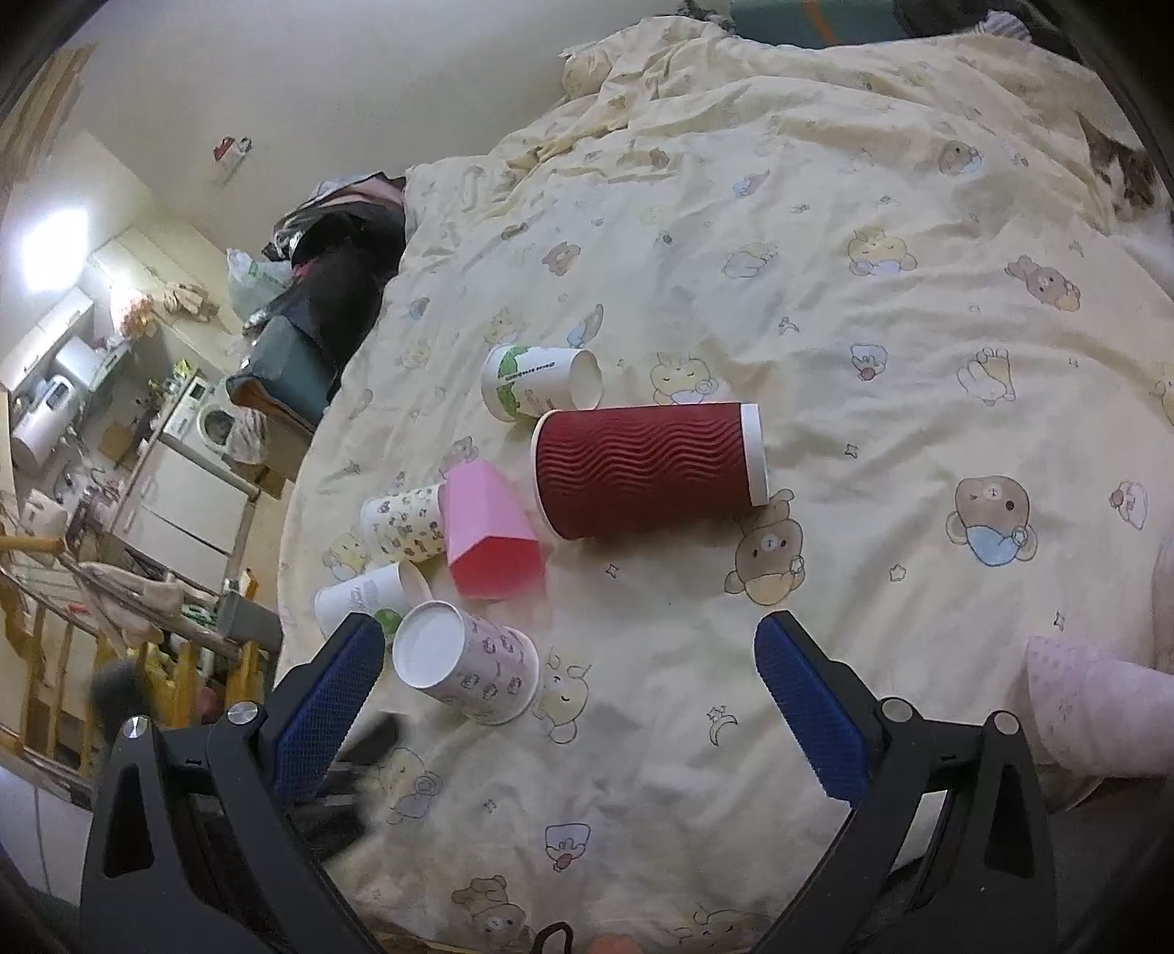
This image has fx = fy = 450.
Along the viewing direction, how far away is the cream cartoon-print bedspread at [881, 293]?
The camera sees the cream cartoon-print bedspread at [881, 293] at a depth of 25.0 centimetres.
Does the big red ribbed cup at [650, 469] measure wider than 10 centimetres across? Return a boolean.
false
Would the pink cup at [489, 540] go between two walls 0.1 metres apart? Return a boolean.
true
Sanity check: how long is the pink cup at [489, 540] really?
Physically, the pink cup at [489, 540] is about 10.9 centimetres in length.
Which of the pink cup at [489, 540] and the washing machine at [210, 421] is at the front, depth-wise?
Between the pink cup at [489, 540] and the washing machine at [210, 421], the lens is nearest to the pink cup.
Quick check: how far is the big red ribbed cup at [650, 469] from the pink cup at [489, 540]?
The Euclidean distance from the big red ribbed cup at [650, 469] to the pink cup at [489, 540] measures 11.0 centimetres.
